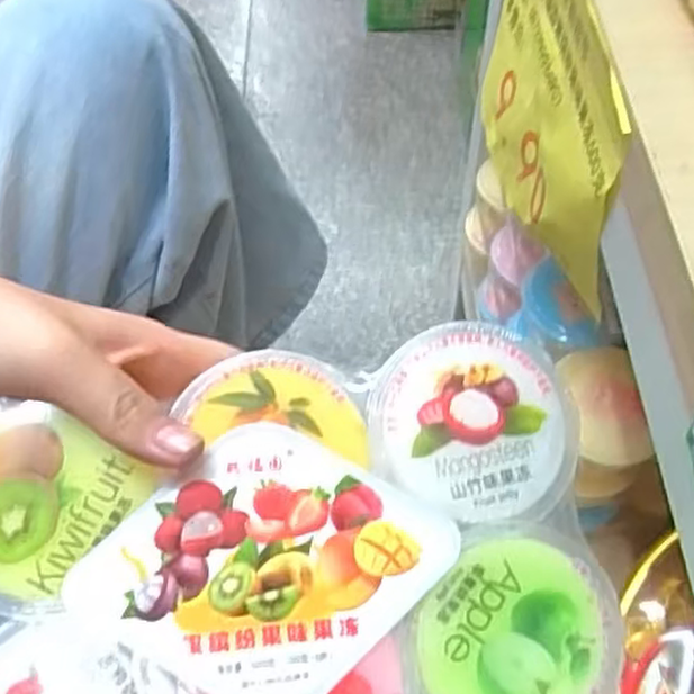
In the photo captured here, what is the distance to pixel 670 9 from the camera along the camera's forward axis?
33.7 cm

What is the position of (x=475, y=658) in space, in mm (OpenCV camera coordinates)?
(39, 95, 252)

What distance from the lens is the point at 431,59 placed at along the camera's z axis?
43.65 inches

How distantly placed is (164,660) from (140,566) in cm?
2.8

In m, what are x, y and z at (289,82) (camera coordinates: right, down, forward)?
(-0.080, -0.372, 1.138)

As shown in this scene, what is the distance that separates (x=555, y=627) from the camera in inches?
10.05

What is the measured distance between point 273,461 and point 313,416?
0.061ft

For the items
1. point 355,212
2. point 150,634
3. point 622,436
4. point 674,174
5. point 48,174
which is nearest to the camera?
point 150,634

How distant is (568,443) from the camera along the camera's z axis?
10.62 inches

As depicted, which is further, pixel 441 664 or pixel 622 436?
pixel 622 436

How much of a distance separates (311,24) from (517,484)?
1055mm

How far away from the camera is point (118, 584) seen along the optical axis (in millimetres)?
250

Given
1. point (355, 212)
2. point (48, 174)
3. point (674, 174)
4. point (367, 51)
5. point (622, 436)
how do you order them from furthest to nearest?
point (367, 51), point (355, 212), point (622, 436), point (48, 174), point (674, 174)

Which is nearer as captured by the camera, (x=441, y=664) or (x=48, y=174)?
(x=441, y=664)

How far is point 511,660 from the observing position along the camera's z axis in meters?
0.25

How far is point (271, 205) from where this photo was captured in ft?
1.99

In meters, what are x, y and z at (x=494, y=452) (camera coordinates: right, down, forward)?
(0.048, 0.034, 0.265)

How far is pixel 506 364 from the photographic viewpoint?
0.27 metres

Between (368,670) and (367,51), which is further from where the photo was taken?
(367,51)

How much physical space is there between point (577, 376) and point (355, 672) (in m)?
0.28

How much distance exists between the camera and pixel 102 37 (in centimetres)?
40.7

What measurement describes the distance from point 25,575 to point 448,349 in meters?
0.14

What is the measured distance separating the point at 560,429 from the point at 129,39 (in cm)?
29.5
